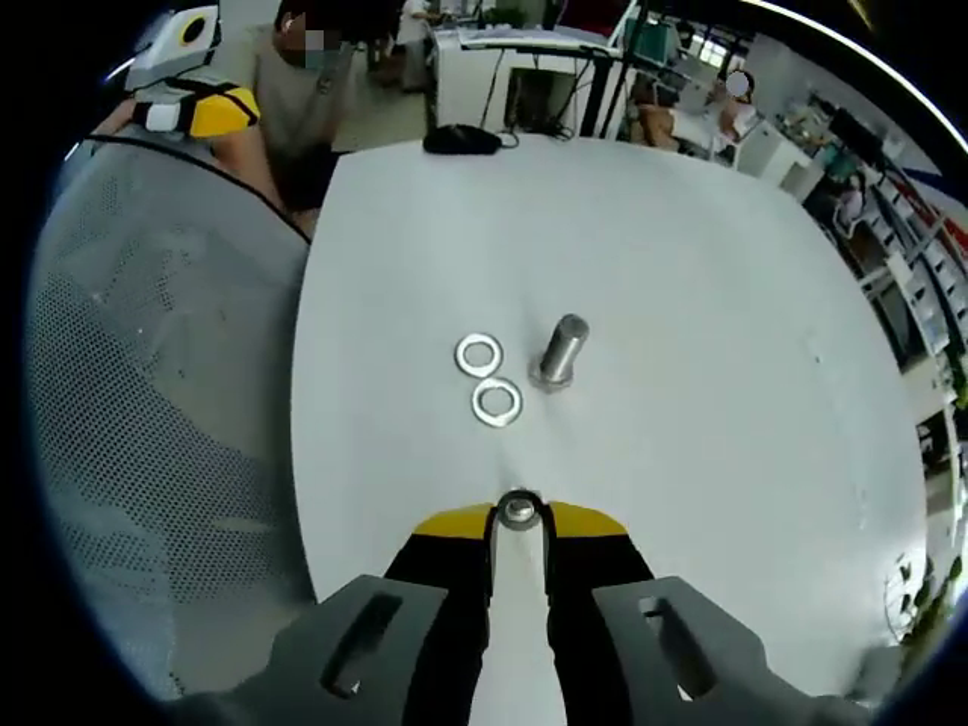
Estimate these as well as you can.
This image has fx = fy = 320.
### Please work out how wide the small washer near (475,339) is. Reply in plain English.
The real width of the small washer near (475,339) is roughly 3.4 cm.

